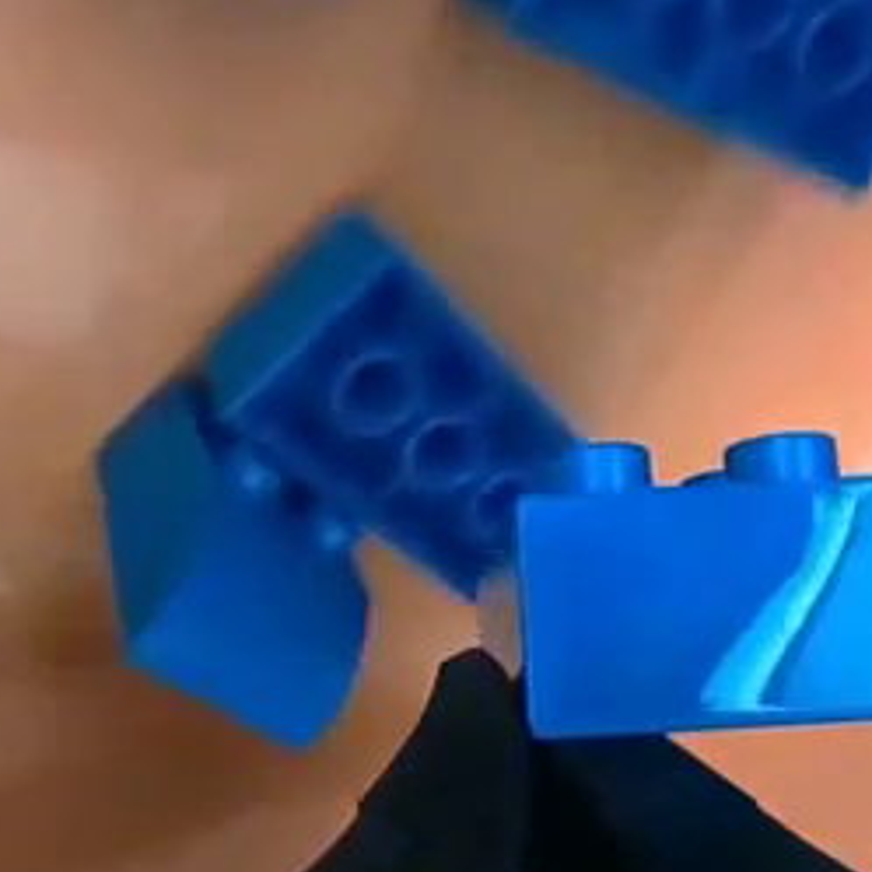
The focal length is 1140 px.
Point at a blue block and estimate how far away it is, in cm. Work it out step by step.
Pixel: (723, 611)
Edge pixels: (716, 474), (731, 725)
Size in the image = √((731 − 716)² + (725 − 474)²) = 251 px
Physical size ≈ 2.0 cm
Depth = focal length × physical size / size in the image = 1140 × 2.0 / 251 = 9.1 cm
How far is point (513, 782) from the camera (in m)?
0.078
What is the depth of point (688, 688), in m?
0.088
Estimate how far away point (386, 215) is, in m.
0.165
